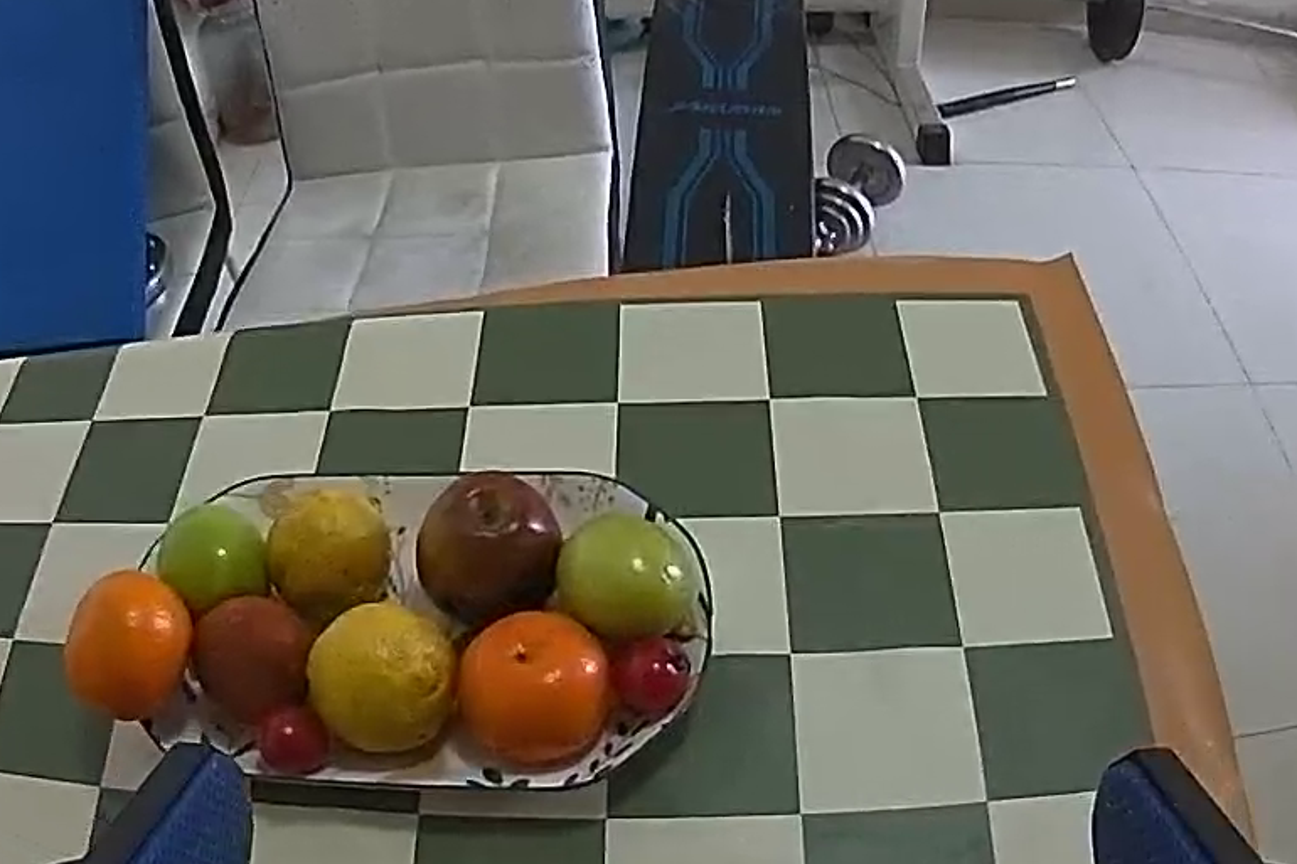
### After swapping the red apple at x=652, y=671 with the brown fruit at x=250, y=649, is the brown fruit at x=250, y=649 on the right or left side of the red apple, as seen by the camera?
Right

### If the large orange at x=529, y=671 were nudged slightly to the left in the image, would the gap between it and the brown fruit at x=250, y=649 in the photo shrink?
Yes

